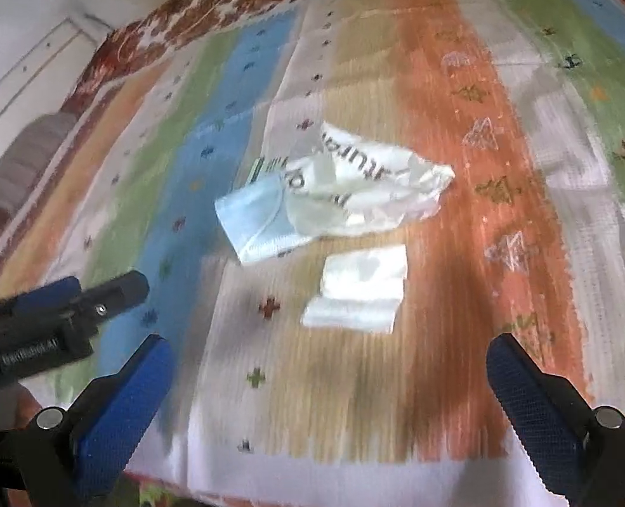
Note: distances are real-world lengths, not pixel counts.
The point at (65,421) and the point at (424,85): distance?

roughly 44.2 centimeters

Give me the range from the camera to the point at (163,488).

roughly 30.2 centimeters

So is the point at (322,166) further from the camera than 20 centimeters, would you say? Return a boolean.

true

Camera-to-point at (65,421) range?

roughly 6.7 centimeters

